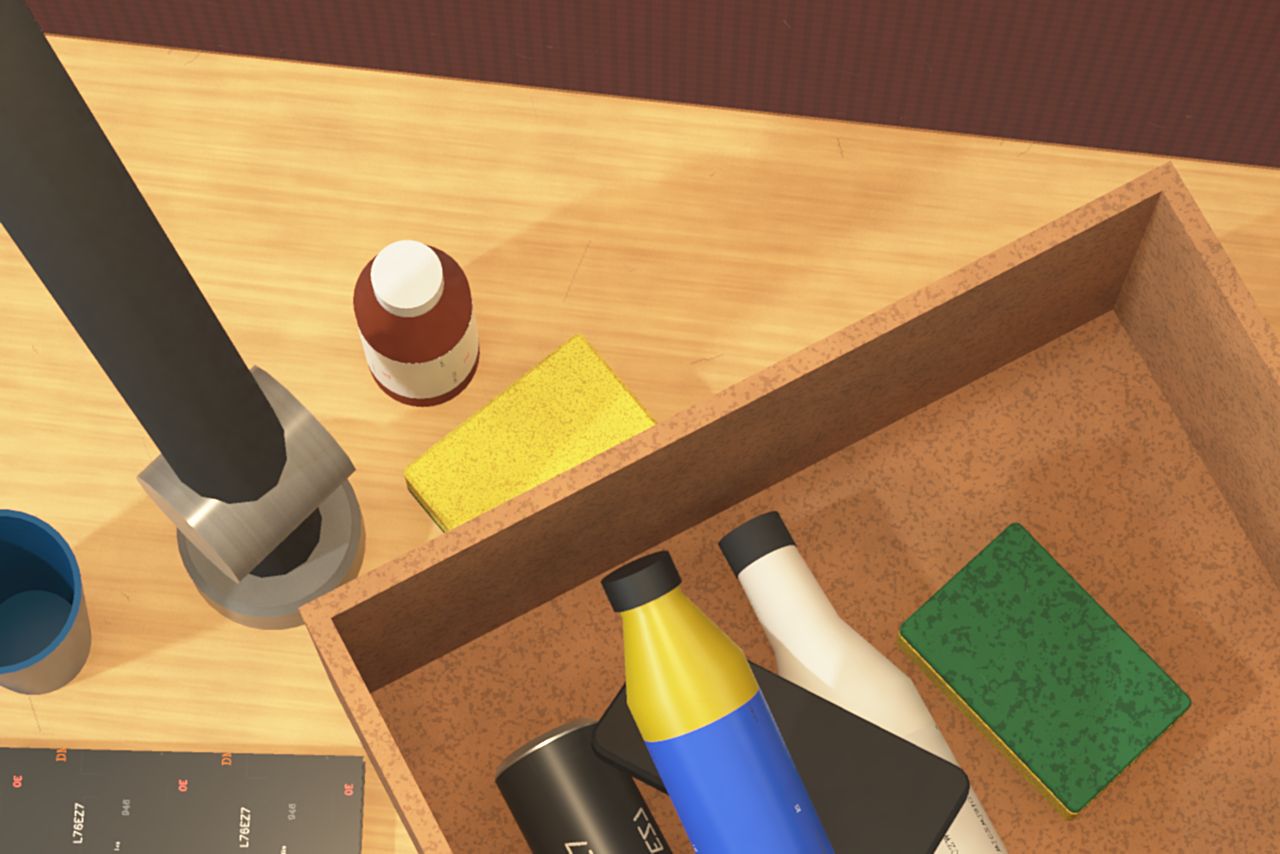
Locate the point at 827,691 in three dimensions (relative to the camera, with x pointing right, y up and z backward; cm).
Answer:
(8.0, -11.2, -156.6)

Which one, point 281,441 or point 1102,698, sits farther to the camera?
point 1102,698

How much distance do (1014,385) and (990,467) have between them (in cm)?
4.0

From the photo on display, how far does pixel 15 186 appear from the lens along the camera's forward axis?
124.2 centimetres

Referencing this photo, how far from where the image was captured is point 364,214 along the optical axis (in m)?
1.684

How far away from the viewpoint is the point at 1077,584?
5.265 ft

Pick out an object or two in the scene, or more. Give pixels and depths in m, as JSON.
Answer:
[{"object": "bottle", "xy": [417, 324], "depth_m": 1.567}]

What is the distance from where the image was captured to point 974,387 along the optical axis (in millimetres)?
1658

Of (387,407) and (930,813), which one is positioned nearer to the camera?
(930,813)

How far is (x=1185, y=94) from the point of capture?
2.098 metres

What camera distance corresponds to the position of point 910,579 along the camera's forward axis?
1635 millimetres

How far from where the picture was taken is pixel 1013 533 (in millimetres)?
1611

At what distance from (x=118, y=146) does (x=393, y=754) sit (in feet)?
1.259

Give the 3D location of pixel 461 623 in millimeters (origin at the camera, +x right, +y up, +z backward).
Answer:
(-77, -85, -1586)

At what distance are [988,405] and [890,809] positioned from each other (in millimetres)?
219

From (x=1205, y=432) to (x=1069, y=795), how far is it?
0.173m

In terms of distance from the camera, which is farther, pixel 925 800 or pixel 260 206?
pixel 260 206

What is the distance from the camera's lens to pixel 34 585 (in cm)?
162.8
